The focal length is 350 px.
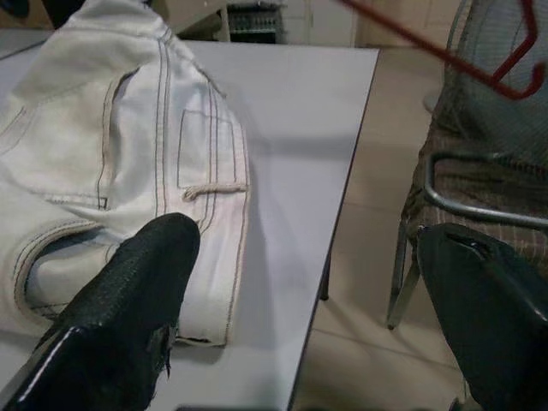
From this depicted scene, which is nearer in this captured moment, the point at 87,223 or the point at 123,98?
the point at 87,223

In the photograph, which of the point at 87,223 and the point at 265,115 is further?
the point at 265,115

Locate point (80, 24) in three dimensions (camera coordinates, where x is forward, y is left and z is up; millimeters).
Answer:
(357, 200, 187)

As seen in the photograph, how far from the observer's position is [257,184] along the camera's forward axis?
1.101 feet

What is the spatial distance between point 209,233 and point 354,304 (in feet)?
2.977

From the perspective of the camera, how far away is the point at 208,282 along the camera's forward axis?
18.5 centimetres

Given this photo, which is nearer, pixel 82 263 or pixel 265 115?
pixel 82 263

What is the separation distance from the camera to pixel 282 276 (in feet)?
0.835

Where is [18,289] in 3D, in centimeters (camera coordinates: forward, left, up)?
(18.1, 13.3, -4.3)

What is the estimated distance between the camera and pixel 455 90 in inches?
29.91

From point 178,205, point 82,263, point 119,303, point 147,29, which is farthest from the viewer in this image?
point 147,29

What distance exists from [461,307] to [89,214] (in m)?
0.253

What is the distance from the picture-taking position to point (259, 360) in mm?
209

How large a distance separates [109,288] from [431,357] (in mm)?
1037

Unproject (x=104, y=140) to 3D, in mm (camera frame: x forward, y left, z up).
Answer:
(293, 143, 55)

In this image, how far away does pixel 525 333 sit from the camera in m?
0.061

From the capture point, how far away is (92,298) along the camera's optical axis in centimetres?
6.0

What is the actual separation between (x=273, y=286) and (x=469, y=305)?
0.182 m

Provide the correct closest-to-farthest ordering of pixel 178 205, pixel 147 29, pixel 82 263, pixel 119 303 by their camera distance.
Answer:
pixel 119 303, pixel 82 263, pixel 178 205, pixel 147 29

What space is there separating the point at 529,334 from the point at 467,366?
2.2 cm

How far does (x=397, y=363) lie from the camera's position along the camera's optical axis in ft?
2.987

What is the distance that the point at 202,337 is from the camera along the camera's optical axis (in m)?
0.189

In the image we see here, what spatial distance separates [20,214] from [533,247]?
2.588ft
